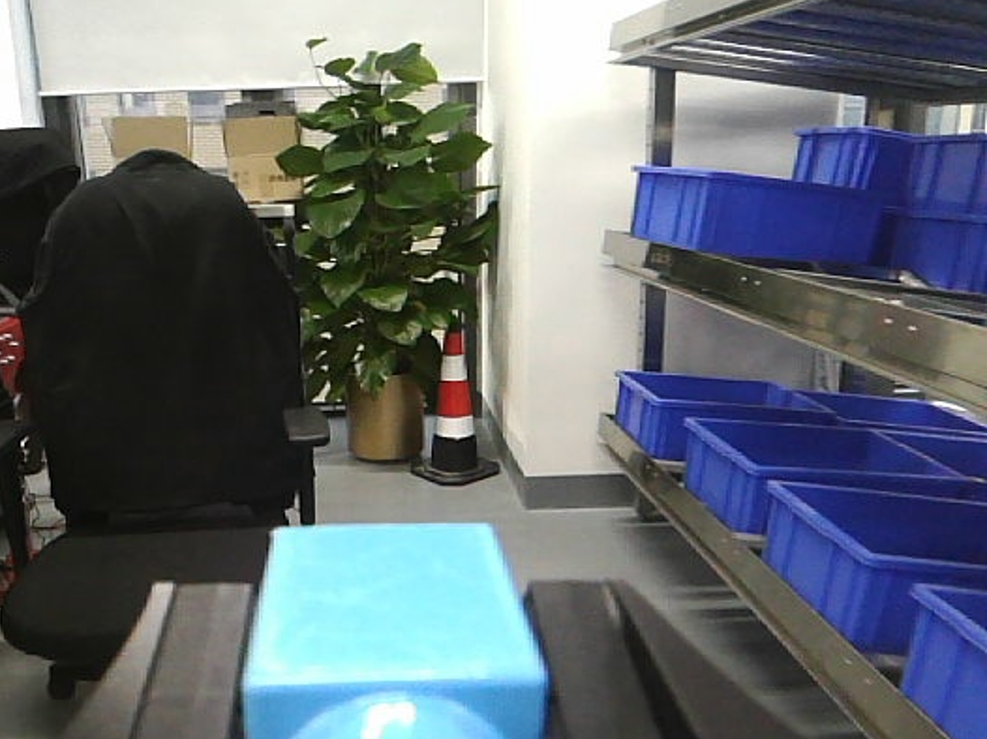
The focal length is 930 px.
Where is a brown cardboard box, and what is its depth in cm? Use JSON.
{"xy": [256, 139], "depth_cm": 303.7}
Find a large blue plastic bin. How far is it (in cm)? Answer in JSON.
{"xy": [850, 550], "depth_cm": 139.7}
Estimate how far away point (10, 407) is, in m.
2.011
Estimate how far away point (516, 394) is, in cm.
280.1
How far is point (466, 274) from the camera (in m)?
3.252
